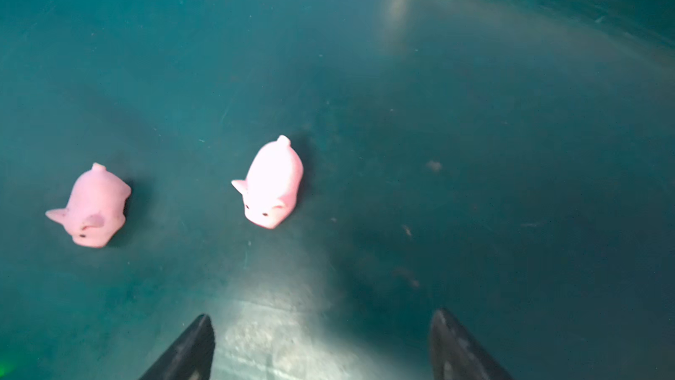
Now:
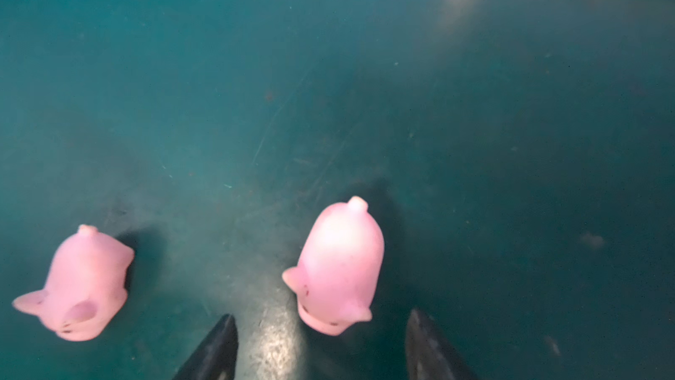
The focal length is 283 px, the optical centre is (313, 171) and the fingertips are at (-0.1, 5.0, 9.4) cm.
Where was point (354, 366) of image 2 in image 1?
[284, 253]
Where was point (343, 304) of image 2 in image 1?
[269, 199]
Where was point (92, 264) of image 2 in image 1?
[101, 189]
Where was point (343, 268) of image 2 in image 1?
[271, 179]
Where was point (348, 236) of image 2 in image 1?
[275, 159]
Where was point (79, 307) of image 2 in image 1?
[92, 217]
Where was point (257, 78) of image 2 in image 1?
[226, 66]
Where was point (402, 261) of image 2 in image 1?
[317, 183]
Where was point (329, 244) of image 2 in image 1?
[263, 165]
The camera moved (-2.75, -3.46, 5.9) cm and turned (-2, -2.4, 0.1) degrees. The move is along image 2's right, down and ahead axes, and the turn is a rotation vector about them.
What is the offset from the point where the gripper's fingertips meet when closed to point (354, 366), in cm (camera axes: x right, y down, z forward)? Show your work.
Match in image 1: (284, 253)
Lens distortion: small
Corrected for the turn = (284, 253) rotated by (2, 2.4, -0.1) degrees = (296, 242)
Disparity in y = 242 - 366 = -124 px
Pixels from centre = 242 - 171 = 71 px
Depth = (focal length · move down - pixels from centre · move ahead) / disparity = (283 · (-3.46) - 71 · 5.9) / (-124) = (-979.18 - 418.9) / (-124) = -1398.08 / (-124) = 11.3 cm
Right of the camera ≈ 1.7 cm
Down from the camera ≈ 7.3 cm
From the fingertips = (right, down, depth) - fingertips = (1.7, 7.3, 11.3) - (-0.1, 5.0, 9.4) = (1.8, 2.3, 1.9) cm
Is that point where the fingertips would close? no
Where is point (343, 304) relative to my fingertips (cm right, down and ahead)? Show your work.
Match in image 1: (269, 199)
Lens distortion: small
Corrected for the turn = (269, 199) rotated by (2, 2.4, -0.1) degrees = (281, 189)
Disparity in y = 189 - 304 = -115 px
Pixels from centre = 189 - 171 = 18 px
Depth = (focal length · move down - pixels from centre · move ahead) / disparity = (283 · (-3.46) - 18 · 5.9) / (-115) = (-979.18 - 106.2) / (-115) = -1085.38 / (-115) = 9.4 cm
Right of the camera ≈ 1.0 cm
Down from the camera ≈ 4.2 cm
From the fingertips = (right, down, depth) - fingertips = (1.0, 4.2, 9.4) - (-0.1, 5.0, 9.4) = (1.1, -0.8, 0.0) cm
Is that point where the fingertips would close? yes
